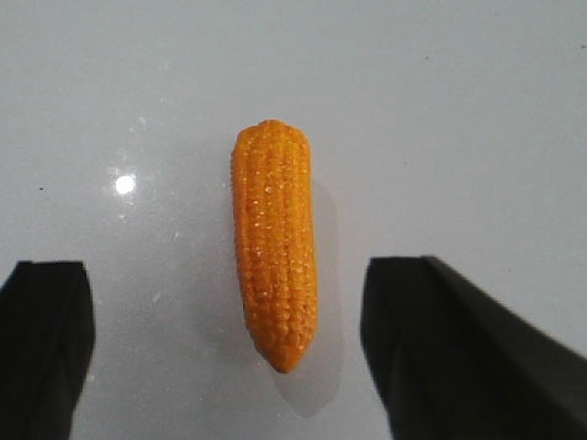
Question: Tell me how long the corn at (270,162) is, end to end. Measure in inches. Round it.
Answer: 5

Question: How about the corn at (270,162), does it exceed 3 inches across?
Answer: Nope.

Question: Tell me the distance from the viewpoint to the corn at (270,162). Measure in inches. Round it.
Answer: 13

